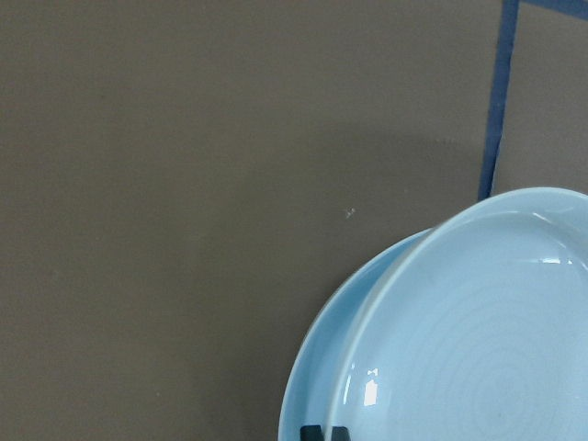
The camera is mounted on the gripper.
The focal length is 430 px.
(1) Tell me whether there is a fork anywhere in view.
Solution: No, there is no fork in view.
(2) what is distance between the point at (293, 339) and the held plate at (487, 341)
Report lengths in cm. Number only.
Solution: 8.1
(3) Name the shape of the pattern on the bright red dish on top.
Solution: Faint rings, but the dish is pale blue, not red.
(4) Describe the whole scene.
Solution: Two pale, glossy dishes overlap at the lower right of a plain brownish surface, with dark gripper tips at the rim of the upper one. A dark blue line runs across the surface near the upper right.
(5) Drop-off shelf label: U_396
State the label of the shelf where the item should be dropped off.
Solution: The drop-off shelf label is U_396.
